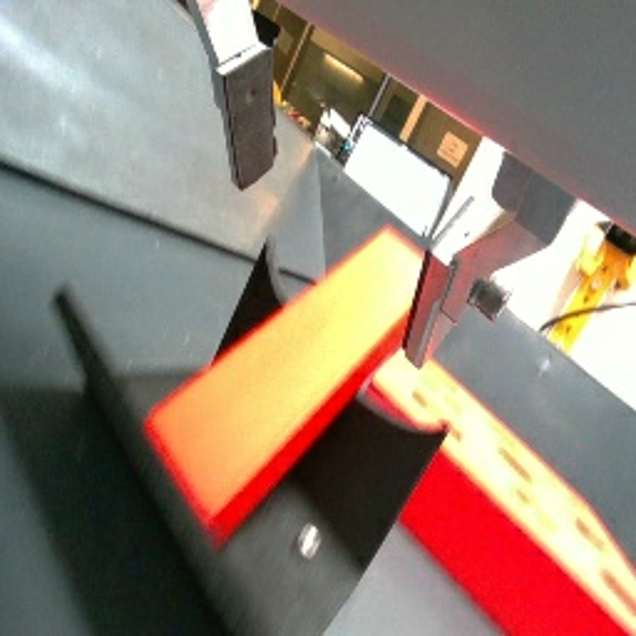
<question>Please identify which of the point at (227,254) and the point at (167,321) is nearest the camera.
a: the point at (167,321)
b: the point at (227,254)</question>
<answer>a</answer>
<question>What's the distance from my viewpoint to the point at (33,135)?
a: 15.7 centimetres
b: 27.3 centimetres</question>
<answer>b</answer>
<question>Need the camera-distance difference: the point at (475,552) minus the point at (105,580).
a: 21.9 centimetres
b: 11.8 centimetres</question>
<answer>b</answer>
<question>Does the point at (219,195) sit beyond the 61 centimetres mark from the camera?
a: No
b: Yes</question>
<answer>a</answer>
